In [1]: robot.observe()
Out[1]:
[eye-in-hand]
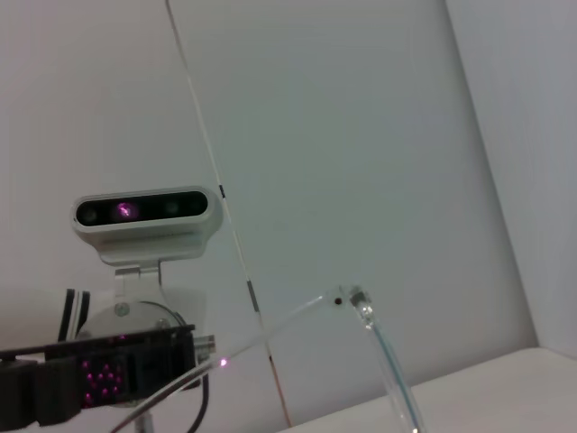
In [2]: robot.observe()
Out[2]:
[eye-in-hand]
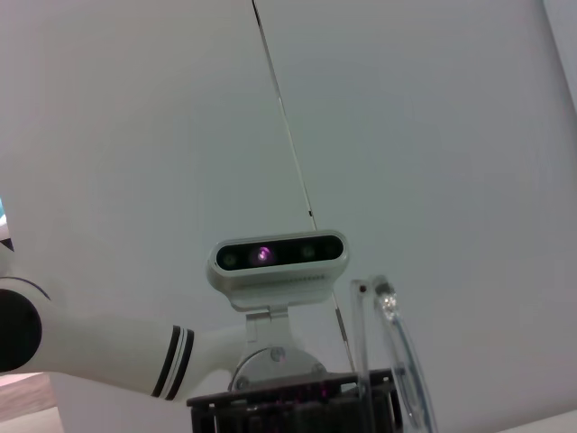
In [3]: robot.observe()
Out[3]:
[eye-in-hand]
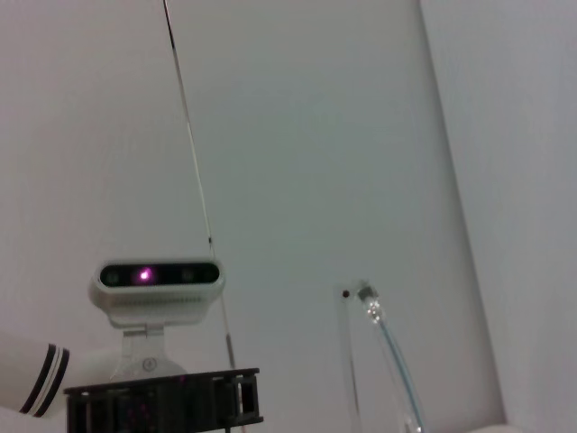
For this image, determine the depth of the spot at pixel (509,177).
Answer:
about 0.69 m
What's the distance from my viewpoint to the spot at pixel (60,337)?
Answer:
about 0.70 m
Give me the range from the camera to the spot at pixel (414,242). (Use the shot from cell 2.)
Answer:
about 0.73 m
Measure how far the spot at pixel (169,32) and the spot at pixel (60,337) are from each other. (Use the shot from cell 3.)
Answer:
about 0.43 m
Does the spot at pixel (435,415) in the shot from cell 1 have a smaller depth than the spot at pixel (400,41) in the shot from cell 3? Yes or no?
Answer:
yes
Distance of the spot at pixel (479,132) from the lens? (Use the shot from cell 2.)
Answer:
about 0.74 m
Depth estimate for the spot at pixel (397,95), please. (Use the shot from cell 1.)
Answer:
about 0.77 m
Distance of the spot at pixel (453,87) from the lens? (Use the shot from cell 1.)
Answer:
about 0.79 m
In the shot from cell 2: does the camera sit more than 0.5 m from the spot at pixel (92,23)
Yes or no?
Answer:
yes
